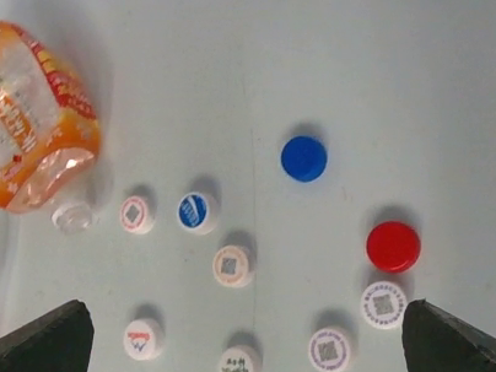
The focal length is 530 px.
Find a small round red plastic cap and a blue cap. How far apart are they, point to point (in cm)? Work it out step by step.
Small round red plastic cap: pixel (393, 242), depth: about 32.2 cm
Blue cap: pixel (302, 158), depth: about 35.6 cm
Offset across the image: about 7.7 cm
Depth offset = 35.6 - 32.2 = 3.4 cm
Distance = sqrt(offset across the image^2 + depth offset^2) = sqrt(7.7^2 + 3.4^2) = 8.4 cm
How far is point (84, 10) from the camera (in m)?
0.479
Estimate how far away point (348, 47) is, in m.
0.355
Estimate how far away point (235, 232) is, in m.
0.385
